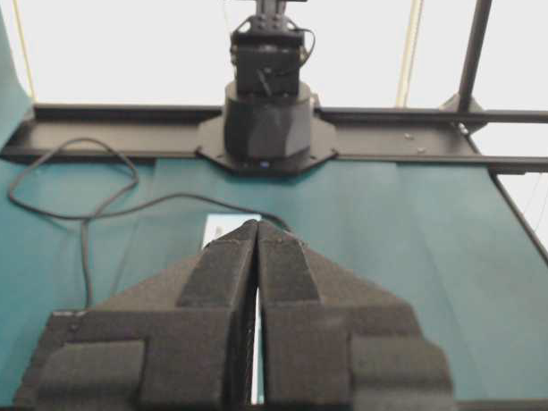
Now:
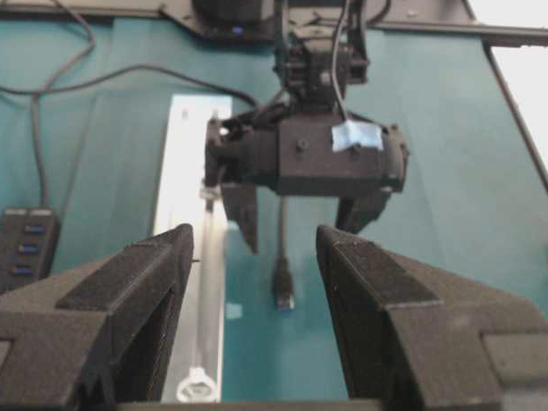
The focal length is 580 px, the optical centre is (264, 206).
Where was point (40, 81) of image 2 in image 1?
[90, 209]
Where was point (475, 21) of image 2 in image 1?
[479, 154]
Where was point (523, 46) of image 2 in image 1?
[526, 172]
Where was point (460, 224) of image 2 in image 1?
[482, 322]
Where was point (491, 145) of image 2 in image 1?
[505, 254]
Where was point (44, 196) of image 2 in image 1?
[89, 301]
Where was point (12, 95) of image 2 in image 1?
[63, 220]
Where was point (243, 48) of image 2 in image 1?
[270, 179]
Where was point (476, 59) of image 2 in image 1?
[483, 184]
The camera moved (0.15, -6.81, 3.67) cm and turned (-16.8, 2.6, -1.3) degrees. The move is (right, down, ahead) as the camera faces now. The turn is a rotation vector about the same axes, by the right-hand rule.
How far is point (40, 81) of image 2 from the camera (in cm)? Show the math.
Same point in image 1: (90, 209)
Lens distortion: small
With the camera's turn undone = (90, 209) rotated by (16.8, -2.6, 1.3) degrees = (54, 28)
Shift in y = 28 - 81 = -53 px
Pixels from centre = 28 - 206 = -178 px
Depth = (focal length * move down - pixels from centre * move ahead) / shift = (580 * (-6.81) - (-178) * 3.67) / (-53) = (-3949.8 - (-653.26)) / (-53) = -3296.54 / (-53) = 62.2 cm
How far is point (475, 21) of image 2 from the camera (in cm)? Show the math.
Same point in image 1: (479, 154)
Lens distortion: small
With the camera's turn undone = (479, 154) rotated by (16.8, -2.6, 1.3) degrees = (467, -20)
Shift in y = -20 - 21 = -41 px
Pixels from centre = -20 - 206 = -226 px
Depth = (focal length * move down - pixels from centre * move ahead) / shift = (580 * (-6.81) - (-226) * 3.67) / (-41) = (-3949.8 - (-829.42)) / (-41) = -3120.38 / (-41) = 76.1 cm
